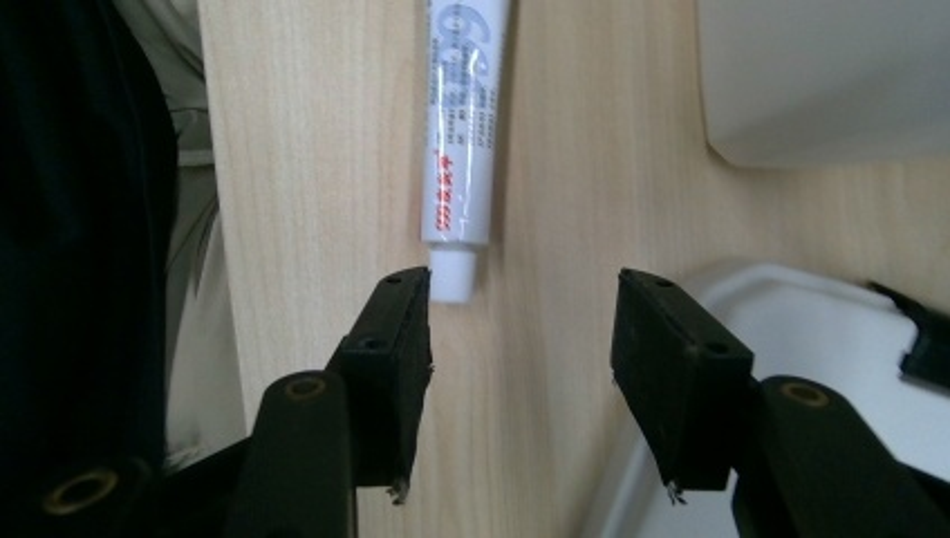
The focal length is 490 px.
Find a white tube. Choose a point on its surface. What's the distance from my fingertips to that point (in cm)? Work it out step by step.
Where the fingertips would meet: at (512, 297), depth ≈ 11.2 cm
White tube: at (467, 23), depth ≈ 14.5 cm
Forward = object depth − fingertip depth = 14.5 − 11.2 = 3.3 cm
Right of the fingertips ≈ -1.1 cm
Down from the fingertips ≈ -8.0 cm
Distance = √(forward² + right² + down²) = √(3.3² + (-1.1)² + (-8.0)²) = 8.7 cm
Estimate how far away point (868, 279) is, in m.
0.165
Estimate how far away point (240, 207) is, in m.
0.167
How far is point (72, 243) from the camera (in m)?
0.202
